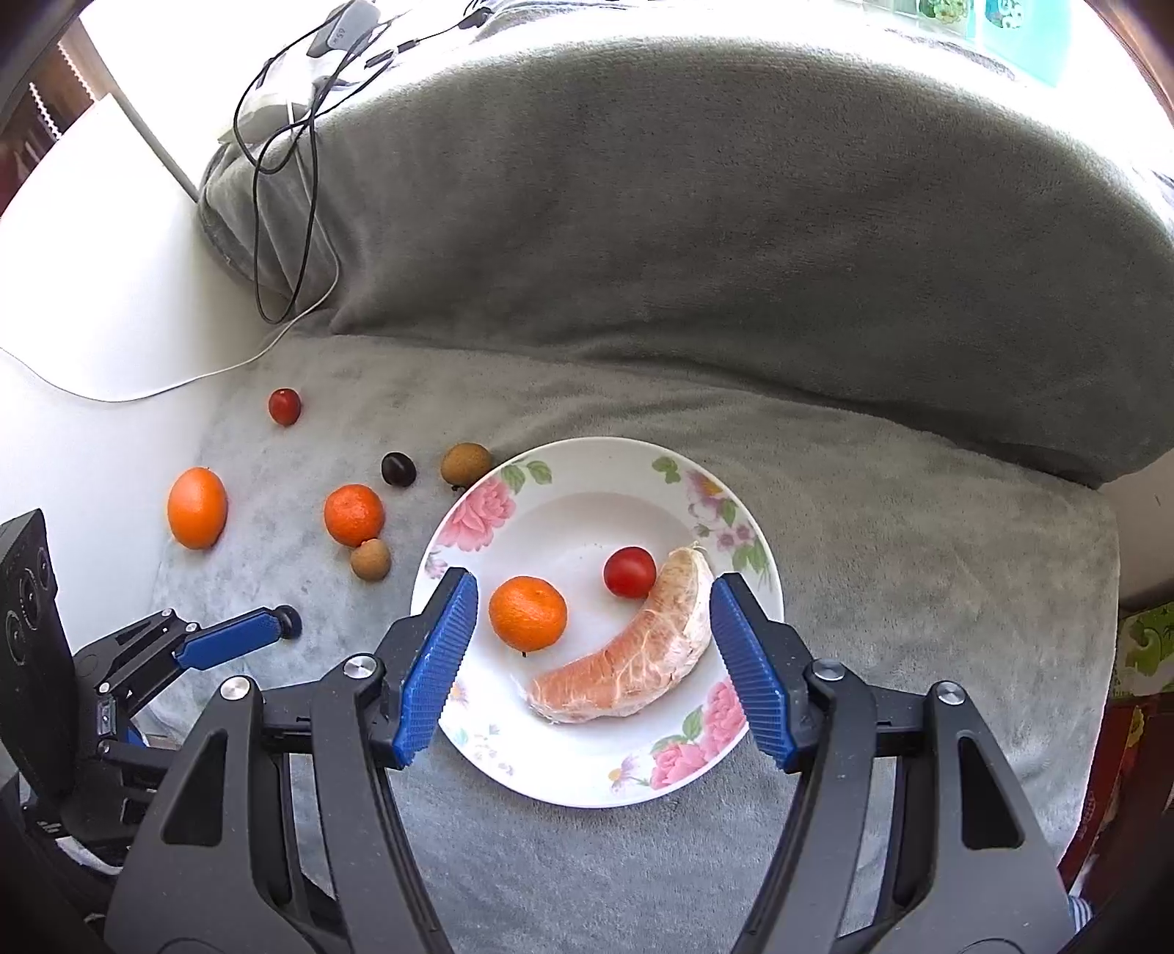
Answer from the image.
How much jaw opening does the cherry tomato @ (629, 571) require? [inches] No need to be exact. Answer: In reality, the cherry tomato @ (629, 571) is 1 inch wide.
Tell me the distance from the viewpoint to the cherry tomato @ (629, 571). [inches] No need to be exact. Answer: The cherry tomato @ (629, 571) lies at roughly 8 inches from the camera.
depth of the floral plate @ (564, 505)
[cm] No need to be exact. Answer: From the viewpoint of this photo, the floral plate @ (564, 505) is 24 centimetres away.
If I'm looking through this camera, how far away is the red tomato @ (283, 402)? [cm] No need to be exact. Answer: The red tomato @ (283, 402) is at a depth of 32 centimetres.
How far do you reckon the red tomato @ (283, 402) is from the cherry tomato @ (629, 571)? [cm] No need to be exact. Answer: The red tomato @ (283, 402) and the cherry tomato @ (629, 571) sit about 33 centimetres from each other.
